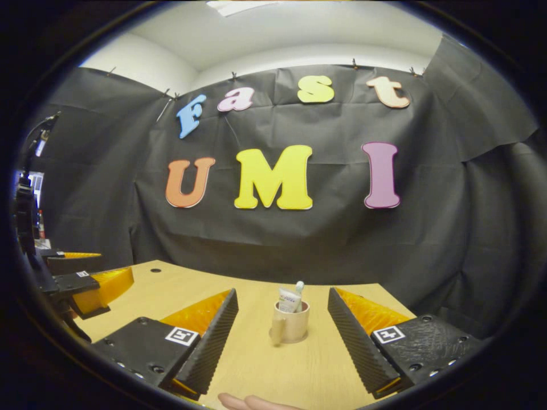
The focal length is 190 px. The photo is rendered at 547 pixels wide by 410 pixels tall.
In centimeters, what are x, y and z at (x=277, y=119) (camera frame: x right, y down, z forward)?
(1.6, -49.4, 84.9)

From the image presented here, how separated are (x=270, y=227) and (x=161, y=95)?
1.56m

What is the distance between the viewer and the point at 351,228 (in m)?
0.65

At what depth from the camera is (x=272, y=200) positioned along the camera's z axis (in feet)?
2.56

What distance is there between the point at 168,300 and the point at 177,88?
70.18 inches

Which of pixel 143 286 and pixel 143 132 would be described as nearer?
pixel 143 286

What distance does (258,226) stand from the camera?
780 mm

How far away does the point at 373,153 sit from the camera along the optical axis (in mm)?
611

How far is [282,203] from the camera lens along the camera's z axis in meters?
0.76

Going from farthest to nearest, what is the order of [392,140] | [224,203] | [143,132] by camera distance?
1. [143,132]
2. [224,203]
3. [392,140]

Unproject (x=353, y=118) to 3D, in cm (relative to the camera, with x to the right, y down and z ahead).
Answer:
(37.1, -47.0, 72.4)

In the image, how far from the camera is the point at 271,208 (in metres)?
0.78

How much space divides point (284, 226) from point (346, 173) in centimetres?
35.1

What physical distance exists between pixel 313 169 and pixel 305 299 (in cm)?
56.6

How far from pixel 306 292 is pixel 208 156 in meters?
0.88

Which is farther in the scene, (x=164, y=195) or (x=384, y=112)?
(x=164, y=195)

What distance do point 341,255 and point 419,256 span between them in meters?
0.33

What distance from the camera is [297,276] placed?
72.5 centimetres

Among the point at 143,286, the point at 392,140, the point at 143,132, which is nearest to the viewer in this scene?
the point at 143,286

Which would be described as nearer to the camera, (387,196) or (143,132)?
(387,196)

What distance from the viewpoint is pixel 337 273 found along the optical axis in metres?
0.68

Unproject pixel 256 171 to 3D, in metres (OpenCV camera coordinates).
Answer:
(-0.080, -0.175, 0.826)

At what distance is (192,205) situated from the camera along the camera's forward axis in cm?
89.5
